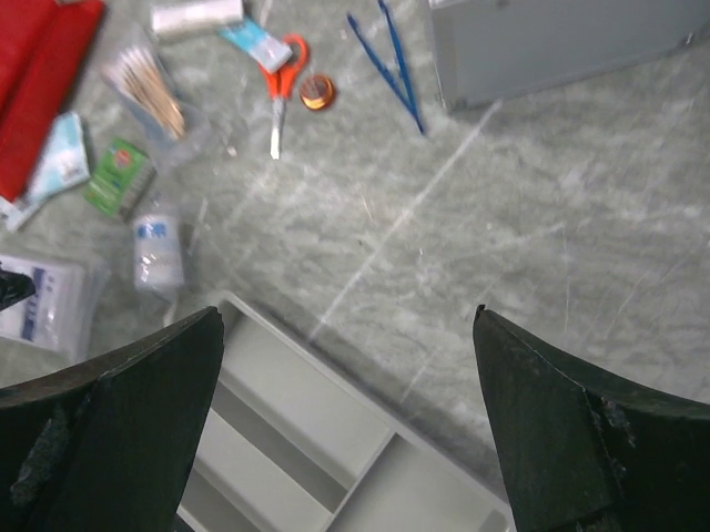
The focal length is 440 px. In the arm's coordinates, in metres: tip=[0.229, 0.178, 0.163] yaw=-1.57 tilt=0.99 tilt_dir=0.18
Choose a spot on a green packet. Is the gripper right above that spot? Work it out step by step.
Green packet: at (117, 185)
Where the gripper would land: (417, 309)
Gap right in the image ≈ -0.234 m
Gap up in the image ≈ 0.096 m
Image right, in the arm's axes = (cos(yaw), sin(yaw)) = (cos(-1.57), sin(-1.57)) = (0.001, -1.000)
Image up, in the arm's axes = (-sin(yaw), cos(yaw)) = (1.000, 0.001)
Move = gap right * image right + gap up * image up = -0.234 * (0.001, -1.000) + 0.096 * (1.000, 0.001) = (0.096, 0.234) m
New position = tip + move = (0.229, 0.178) + (0.096, 0.234) = (0.325, 0.412) m
Length of the move = sqrt(0.096^2 + 0.234^2) = 0.253 m
Lined up (within 0.02 m)? 0.253 >= 0.02, so no
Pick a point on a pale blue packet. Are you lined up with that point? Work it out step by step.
Pale blue packet: at (247, 36)
Where the gripper would land: (417, 309)
Gap right in the image ≈ -0.127 m
Gap up in the image ≈ 0.209 m
Image right, in the arm's axes = (cos(yaw), sin(yaw)) = (cos(-1.57), sin(-1.57)) = (0.001, -1.000)
Image up, in the arm's axes = (-sin(yaw), cos(yaw)) = (1.000, 0.001)
Move = gap right * image right + gap up * image up = -0.127 * (0.001, -1.000) + 0.209 * (1.000, 0.001) = (0.209, 0.127) m
New position = tip + move = (0.229, 0.178) + (0.209, 0.127) = (0.438, 0.305) m
Length of the move = sqrt(0.209^2 + 0.127^2) = 0.245 m
Lined up (within 0.02 m)? 0.245 >= 0.02, so no
